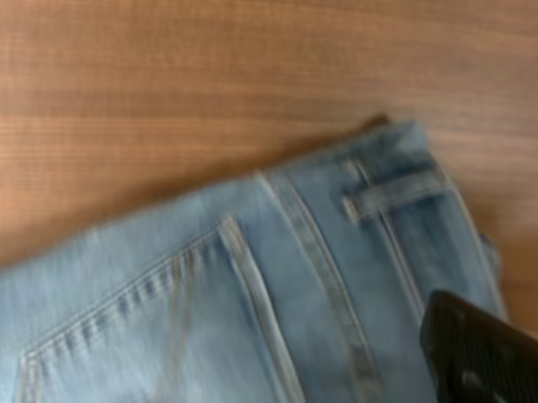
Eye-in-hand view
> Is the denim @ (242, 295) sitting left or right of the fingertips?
Right, as far as I can tell.
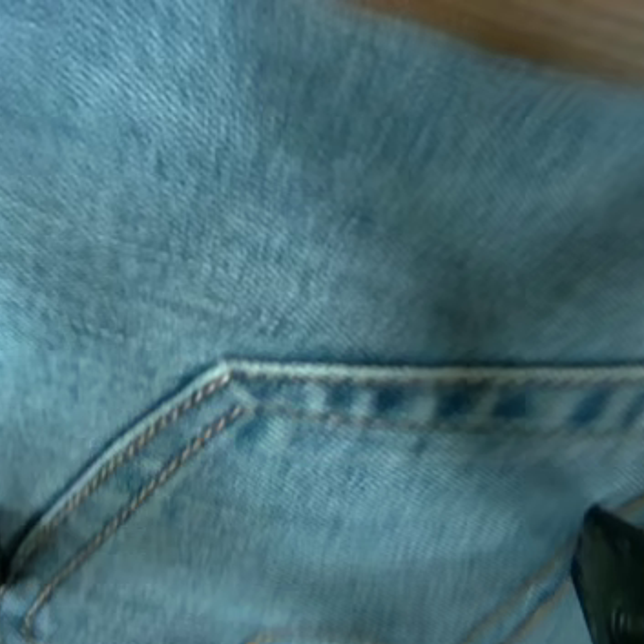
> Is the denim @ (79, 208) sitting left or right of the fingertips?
Left, as far as I can tell.
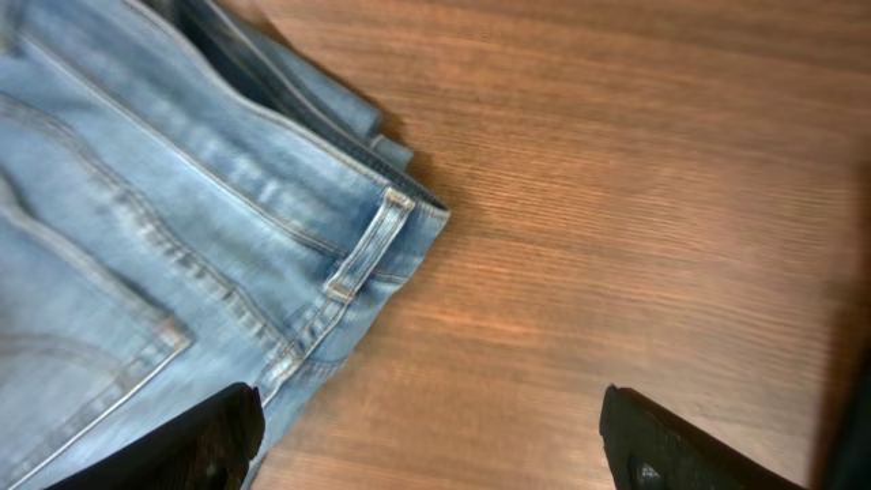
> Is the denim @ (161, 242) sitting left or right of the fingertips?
Left, as far as I can tell.
